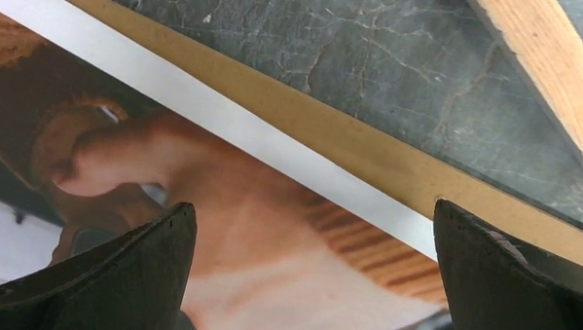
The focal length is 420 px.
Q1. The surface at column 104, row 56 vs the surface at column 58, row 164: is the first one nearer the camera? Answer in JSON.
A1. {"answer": true}

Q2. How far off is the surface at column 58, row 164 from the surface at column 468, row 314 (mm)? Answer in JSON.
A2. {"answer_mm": 163}

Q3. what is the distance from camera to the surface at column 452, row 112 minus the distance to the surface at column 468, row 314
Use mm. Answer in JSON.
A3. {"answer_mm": 39}

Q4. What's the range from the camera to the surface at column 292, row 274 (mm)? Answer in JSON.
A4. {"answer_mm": 192}

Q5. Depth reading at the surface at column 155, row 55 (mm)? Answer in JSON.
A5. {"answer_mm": 149}

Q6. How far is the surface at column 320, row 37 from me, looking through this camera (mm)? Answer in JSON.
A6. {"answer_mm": 143}

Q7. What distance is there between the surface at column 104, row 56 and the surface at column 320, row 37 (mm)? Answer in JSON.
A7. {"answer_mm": 76}

